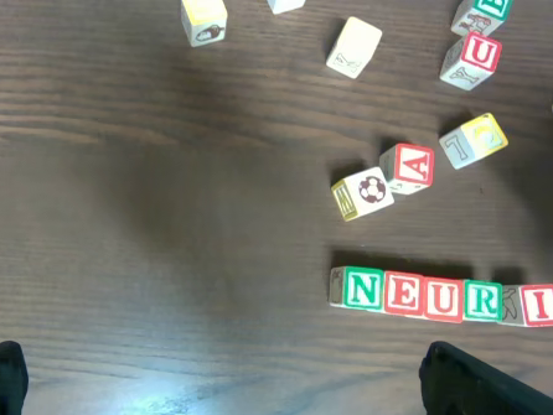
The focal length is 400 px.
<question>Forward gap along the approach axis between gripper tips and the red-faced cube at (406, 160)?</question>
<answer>22.5 centimeters</answer>
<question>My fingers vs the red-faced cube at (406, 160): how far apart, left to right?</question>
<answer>14.2 centimeters to the right</answer>
